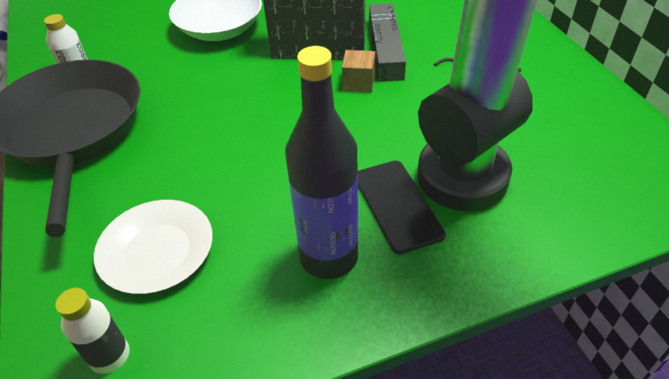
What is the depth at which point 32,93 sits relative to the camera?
3.136 feet

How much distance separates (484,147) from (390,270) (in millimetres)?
190

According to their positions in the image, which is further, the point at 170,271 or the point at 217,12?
the point at 217,12

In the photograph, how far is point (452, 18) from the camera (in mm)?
1105

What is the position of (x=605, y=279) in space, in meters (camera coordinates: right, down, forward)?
(0.335, 0.111, 0.704)

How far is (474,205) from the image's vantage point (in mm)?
761

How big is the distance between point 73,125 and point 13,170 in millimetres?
114

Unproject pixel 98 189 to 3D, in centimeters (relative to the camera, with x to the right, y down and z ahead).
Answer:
(-34.3, 0.1, 82.6)

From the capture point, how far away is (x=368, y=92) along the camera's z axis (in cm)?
95.7

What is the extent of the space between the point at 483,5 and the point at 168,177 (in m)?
0.503

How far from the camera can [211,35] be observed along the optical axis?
102.6cm

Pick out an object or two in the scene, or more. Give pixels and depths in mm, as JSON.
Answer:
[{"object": "plate", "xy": [153, 246], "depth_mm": 747}, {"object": "bowl", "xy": [214, 17], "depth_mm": 1130}]

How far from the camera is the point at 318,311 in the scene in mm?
677

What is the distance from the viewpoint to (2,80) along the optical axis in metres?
1.807

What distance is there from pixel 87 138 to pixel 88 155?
0.054 m

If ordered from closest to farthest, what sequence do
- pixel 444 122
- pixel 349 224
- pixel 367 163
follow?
pixel 349 224
pixel 444 122
pixel 367 163

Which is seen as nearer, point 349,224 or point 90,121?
point 349,224

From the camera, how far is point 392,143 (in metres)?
0.871
